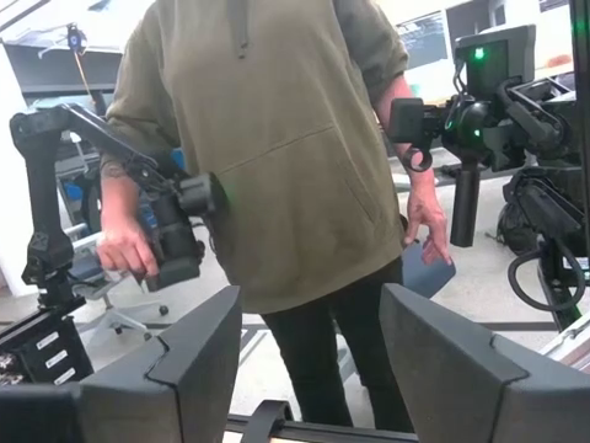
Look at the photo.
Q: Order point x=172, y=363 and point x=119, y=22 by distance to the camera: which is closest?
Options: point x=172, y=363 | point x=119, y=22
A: point x=172, y=363
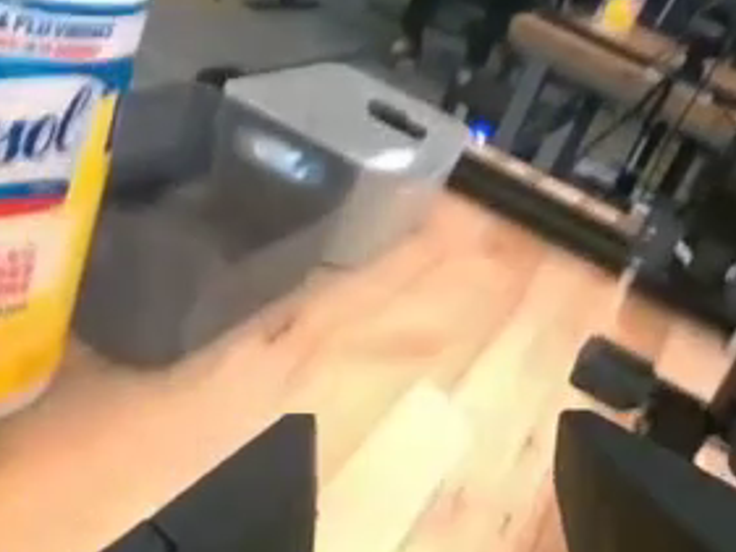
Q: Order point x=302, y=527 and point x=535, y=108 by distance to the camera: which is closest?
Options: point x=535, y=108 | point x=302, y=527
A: point x=302, y=527
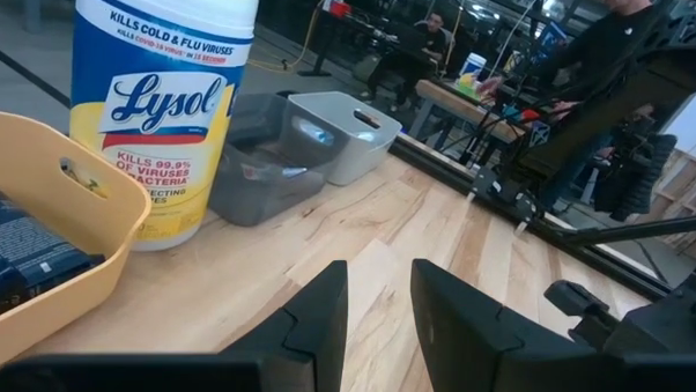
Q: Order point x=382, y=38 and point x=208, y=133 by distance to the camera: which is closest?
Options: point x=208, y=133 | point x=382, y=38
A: point x=208, y=133
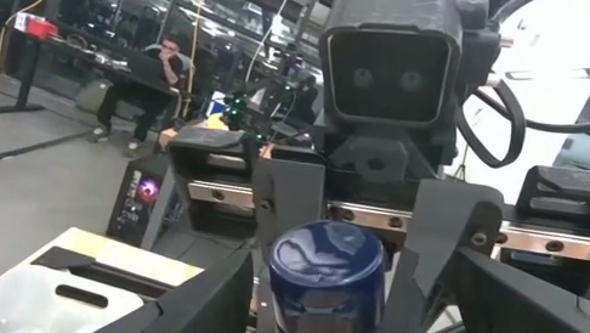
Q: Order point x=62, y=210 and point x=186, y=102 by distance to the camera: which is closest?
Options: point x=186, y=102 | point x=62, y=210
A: point x=62, y=210
